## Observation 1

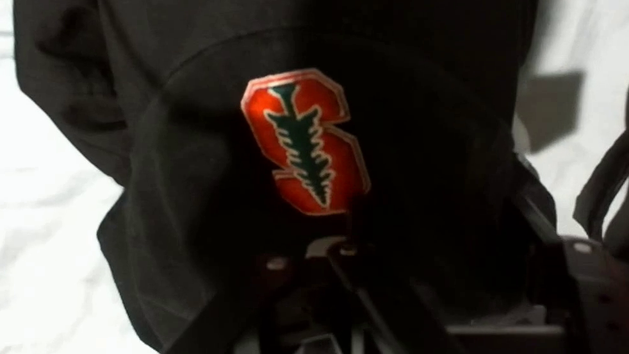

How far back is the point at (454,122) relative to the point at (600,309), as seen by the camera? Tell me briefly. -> Something like 2.0 inches.
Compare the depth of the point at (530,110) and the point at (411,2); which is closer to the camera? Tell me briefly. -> The point at (411,2) is closer.
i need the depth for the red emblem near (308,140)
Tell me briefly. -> The red emblem near (308,140) sits about 5.5 inches away.
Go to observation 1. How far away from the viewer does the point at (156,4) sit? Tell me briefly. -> Its depth is about 5.7 inches.
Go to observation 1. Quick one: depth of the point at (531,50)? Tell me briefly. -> I'd estimate 7.9 inches.
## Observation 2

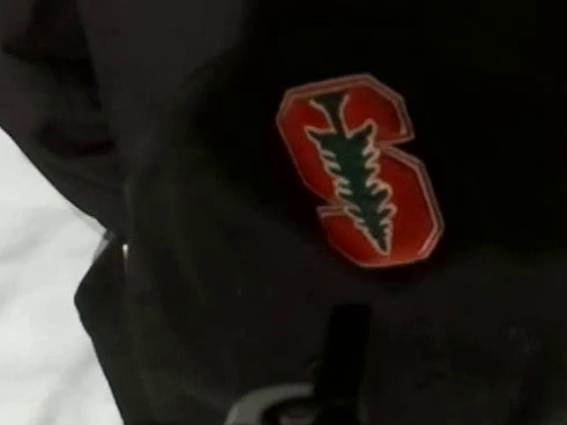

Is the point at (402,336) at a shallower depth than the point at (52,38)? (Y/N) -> Y.
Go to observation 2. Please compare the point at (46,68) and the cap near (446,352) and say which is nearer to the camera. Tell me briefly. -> The cap near (446,352), by the look of it.
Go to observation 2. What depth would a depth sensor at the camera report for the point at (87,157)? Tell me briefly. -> Somewhere near 10.9 inches.
